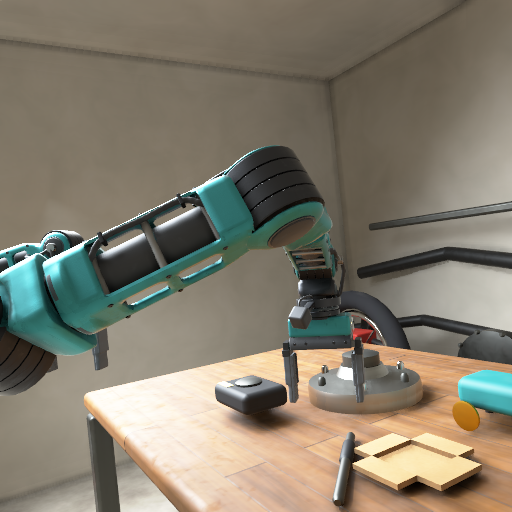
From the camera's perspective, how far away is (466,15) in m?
2.742

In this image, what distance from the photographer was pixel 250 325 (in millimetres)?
3323

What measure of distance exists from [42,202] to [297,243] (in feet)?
8.214

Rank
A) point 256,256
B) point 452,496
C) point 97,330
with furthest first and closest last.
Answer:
1. point 256,256
2. point 452,496
3. point 97,330

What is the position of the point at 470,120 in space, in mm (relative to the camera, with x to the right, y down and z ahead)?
(1259, -796, 2779)

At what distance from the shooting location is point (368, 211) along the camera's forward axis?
3.554 metres

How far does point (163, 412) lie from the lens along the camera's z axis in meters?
1.139

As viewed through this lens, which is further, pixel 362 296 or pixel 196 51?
pixel 196 51

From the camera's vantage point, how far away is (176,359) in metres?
3.034

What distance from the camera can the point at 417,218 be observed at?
289.3 cm

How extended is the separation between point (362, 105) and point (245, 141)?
923mm

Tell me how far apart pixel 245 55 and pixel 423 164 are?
138.3 centimetres

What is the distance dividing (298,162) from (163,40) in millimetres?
2725

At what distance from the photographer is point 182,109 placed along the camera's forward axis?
3149 mm

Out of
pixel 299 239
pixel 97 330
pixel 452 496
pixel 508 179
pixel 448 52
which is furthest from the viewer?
pixel 448 52

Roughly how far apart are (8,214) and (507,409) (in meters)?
2.572

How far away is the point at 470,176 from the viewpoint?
110.67 inches

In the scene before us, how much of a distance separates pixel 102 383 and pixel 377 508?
2.450m

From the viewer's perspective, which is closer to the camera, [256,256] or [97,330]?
[97,330]

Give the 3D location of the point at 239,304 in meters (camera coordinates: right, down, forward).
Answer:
(-0.115, 0.337, 3.287)

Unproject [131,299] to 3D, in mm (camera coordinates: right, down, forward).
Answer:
(-765, 267, 2908)

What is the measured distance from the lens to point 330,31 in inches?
115.96

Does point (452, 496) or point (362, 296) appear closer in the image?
point (452, 496)
